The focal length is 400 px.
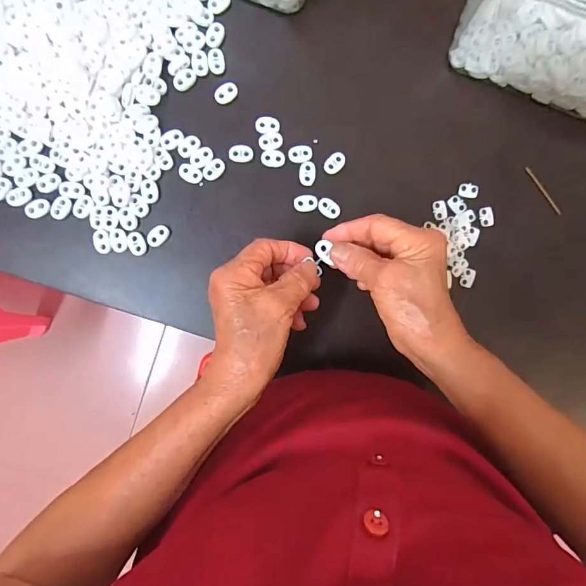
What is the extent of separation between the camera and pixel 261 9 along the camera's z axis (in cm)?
37.2

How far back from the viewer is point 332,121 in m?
0.384

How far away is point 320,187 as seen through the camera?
38.6 cm

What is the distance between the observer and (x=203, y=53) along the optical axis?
1.219ft

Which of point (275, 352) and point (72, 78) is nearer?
point (275, 352)

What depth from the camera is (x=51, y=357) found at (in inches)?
54.54

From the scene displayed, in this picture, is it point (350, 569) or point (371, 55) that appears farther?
point (371, 55)

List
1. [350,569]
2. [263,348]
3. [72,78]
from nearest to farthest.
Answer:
1. [350,569]
2. [263,348]
3. [72,78]

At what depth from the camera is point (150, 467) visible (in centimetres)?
26.6

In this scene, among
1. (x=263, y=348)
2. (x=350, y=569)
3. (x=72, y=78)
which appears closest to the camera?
(x=350, y=569)

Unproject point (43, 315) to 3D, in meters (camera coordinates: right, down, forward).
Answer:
(-0.692, 0.062, 1.117)

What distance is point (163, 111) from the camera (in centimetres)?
37.3

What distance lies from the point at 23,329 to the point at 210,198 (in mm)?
939

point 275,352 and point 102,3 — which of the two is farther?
point 102,3

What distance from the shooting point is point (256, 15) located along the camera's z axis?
1.221 ft

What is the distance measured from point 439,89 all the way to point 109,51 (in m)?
0.311

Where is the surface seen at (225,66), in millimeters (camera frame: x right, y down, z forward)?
(-64, -215, 376)

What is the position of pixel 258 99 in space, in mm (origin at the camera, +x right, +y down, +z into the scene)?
(-33, -184, 378)

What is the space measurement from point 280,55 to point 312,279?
0.753 ft

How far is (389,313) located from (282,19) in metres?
0.300

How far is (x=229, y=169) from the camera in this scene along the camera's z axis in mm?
382

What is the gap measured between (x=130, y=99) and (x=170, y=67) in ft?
0.155

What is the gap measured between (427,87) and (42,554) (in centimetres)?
48.3
